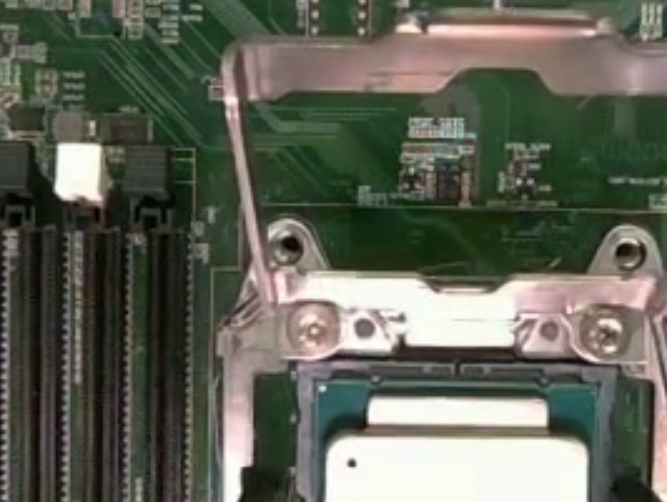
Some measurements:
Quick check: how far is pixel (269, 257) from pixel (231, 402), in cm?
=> 2.5cm
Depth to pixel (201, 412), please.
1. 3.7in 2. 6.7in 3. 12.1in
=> 2
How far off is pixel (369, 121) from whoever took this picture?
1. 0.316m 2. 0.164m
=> 2
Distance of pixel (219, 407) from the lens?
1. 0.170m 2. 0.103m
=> 1
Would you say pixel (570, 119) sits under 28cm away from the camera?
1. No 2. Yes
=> 2
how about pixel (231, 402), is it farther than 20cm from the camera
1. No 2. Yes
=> 1
